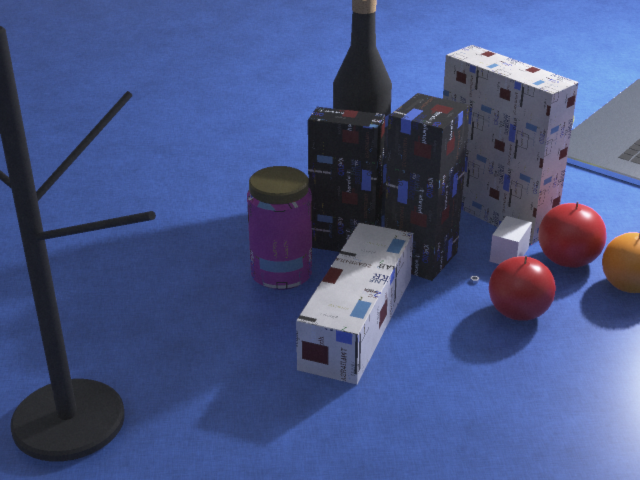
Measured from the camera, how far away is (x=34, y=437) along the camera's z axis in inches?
37.57

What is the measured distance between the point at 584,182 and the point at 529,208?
201 mm

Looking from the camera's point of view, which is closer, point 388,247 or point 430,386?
point 430,386

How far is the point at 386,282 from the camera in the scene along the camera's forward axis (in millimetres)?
1080

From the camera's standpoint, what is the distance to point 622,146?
1476mm

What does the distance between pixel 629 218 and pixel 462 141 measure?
31.7cm

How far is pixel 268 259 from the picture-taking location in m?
1.16

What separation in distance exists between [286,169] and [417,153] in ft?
0.52

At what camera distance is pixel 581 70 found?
1.75m

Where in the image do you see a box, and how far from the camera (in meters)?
(354, 303), 1.046 meters

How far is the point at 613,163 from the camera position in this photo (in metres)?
1.43

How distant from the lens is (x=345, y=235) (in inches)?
48.77

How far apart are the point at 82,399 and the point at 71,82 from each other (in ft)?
2.84

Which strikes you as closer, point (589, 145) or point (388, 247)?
point (388, 247)

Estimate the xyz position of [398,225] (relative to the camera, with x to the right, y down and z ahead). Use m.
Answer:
(0.096, -0.018, 1.186)

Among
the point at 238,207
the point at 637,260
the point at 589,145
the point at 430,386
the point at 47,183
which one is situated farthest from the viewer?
the point at 589,145

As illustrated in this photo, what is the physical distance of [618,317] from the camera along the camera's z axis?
3.728 feet

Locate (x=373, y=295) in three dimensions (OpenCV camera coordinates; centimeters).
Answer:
(5.8, 6.1, 105.8)

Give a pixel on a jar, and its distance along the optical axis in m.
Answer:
(280, 227), 1.130 m
